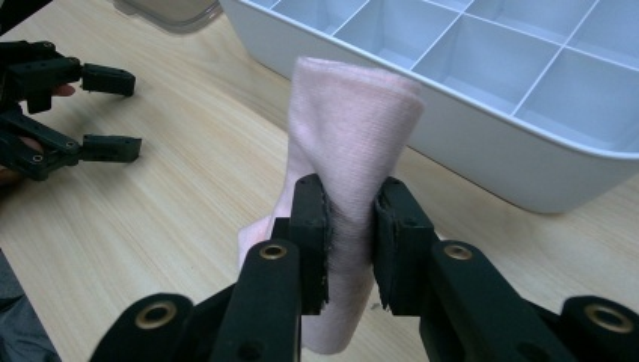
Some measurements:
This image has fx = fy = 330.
the rolled pale pink cloth @ x=354, y=144 depth estimate - 83mm
depth to the spot at x=73, y=27 - 385mm
depth reading for the spot at x=88, y=106 - 320mm
depth diff the spot at x=511, y=23 - the spot at x=376, y=138 - 188mm
depth reading for the spot at x=348, y=150 - 84mm
